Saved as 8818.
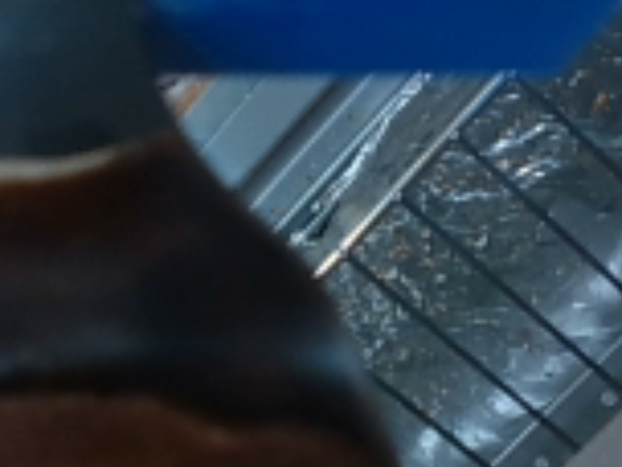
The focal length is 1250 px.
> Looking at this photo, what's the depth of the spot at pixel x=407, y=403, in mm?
355 mm
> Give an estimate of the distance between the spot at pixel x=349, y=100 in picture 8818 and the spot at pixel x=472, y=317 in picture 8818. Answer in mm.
74 mm
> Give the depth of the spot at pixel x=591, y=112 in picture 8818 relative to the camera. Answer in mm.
333 mm
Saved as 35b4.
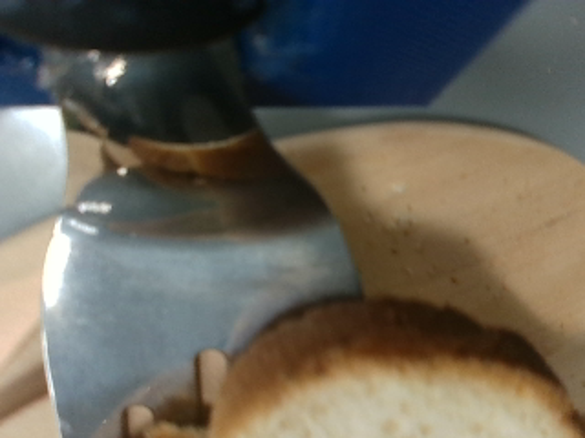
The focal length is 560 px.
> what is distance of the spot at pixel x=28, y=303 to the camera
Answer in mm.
103 mm
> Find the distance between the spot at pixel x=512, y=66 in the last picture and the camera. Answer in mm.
127 mm
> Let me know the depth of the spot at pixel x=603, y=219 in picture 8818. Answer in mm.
345 mm
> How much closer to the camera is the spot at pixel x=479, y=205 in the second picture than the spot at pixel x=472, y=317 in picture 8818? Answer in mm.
236 mm
